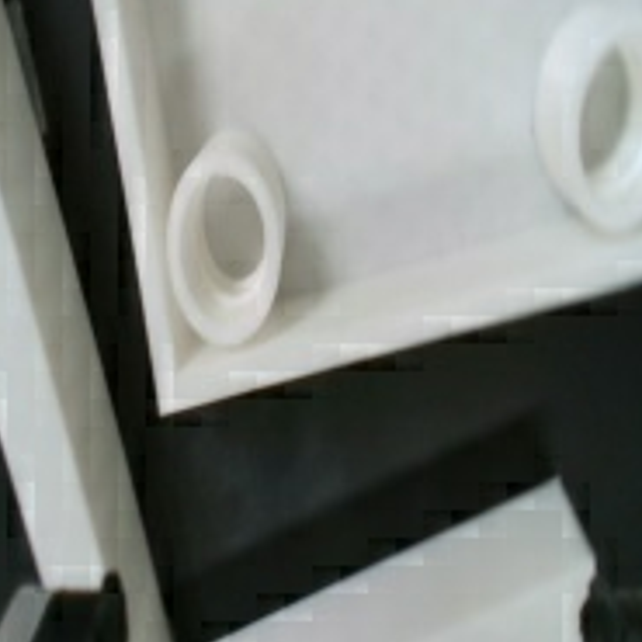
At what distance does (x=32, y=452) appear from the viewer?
0.546ft

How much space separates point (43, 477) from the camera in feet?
0.55

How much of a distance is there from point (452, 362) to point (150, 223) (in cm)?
10.4

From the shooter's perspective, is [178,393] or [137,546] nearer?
[178,393]

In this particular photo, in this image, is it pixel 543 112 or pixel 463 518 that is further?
pixel 463 518

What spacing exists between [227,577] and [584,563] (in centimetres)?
12.3

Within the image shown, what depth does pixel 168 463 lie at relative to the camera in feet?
0.65

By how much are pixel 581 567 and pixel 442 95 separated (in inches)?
3.67

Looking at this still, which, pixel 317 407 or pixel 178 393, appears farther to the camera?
pixel 317 407

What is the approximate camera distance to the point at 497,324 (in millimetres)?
190

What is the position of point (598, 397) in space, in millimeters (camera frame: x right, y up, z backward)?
(98, -15, -195)

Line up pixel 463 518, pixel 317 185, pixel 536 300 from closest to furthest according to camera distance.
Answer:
pixel 536 300
pixel 317 185
pixel 463 518

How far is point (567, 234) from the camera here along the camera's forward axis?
17.1 cm

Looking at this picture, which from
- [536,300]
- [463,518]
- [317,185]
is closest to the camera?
[536,300]

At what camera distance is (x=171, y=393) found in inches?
6.22

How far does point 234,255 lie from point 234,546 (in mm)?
63

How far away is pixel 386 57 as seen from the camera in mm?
174

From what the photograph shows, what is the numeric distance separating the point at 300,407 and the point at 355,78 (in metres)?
0.07

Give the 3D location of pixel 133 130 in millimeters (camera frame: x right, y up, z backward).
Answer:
(-51, 29, -149)

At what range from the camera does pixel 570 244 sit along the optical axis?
0.17m

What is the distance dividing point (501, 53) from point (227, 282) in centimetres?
9.6

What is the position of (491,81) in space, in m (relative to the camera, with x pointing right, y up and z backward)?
(0.054, 0.043, -0.175)

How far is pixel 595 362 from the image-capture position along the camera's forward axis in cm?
19.3
